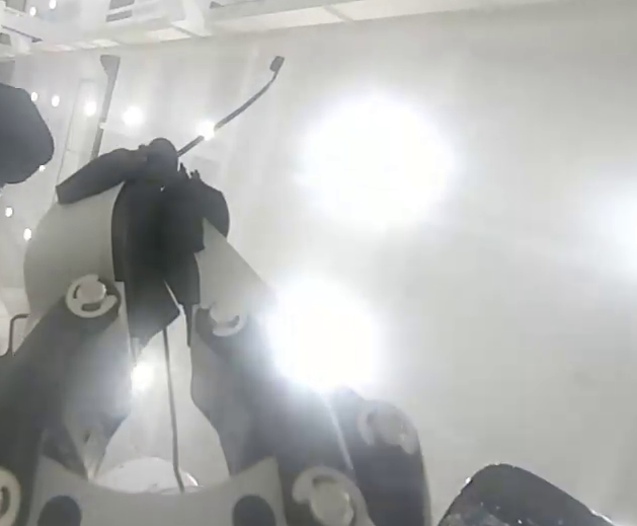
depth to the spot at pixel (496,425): 3.94 metres
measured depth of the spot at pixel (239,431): 0.09 metres
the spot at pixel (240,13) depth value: 4.88 metres
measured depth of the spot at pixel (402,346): 4.24 metres
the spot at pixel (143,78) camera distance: 5.85 metres
